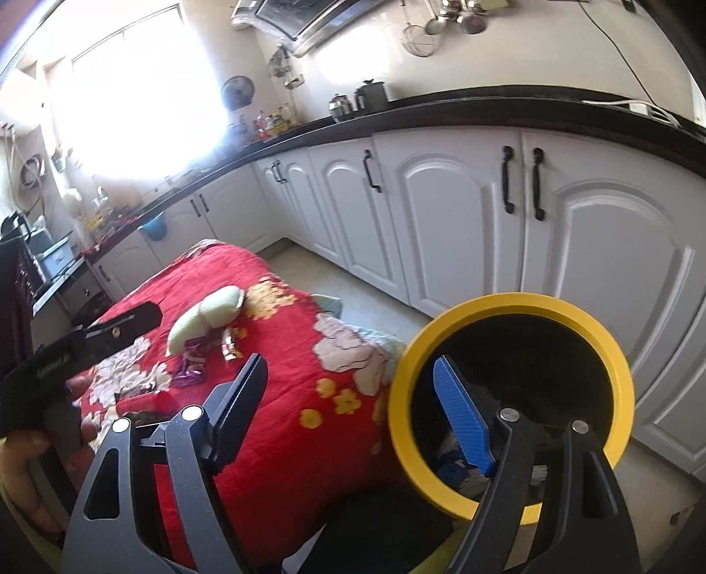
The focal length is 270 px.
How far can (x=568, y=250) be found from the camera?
1.177 ft

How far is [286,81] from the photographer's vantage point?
161.6cm

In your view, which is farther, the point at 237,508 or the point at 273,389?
the point at 273,389

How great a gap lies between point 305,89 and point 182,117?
1015mm

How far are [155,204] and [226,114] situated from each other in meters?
0.927

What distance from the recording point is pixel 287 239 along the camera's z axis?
188.2 centimetres

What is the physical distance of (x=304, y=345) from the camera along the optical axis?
0.873 feet

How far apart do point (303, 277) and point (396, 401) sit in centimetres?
130.7

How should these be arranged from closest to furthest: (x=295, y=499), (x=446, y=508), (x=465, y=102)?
(x=446, y=508)
(x=295, y=499)
(x=465, y=102)

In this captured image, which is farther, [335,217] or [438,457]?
[335,217]

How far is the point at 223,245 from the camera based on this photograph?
0.626m

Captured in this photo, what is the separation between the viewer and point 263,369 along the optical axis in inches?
4.38

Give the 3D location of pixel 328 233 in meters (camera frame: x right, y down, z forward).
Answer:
(-0.101, -0.255, 1.208)

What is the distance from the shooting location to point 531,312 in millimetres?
291

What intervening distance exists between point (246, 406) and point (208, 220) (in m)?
1.740

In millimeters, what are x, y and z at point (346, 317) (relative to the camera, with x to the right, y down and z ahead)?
(-21, 118, 1160)

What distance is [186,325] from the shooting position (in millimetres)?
300
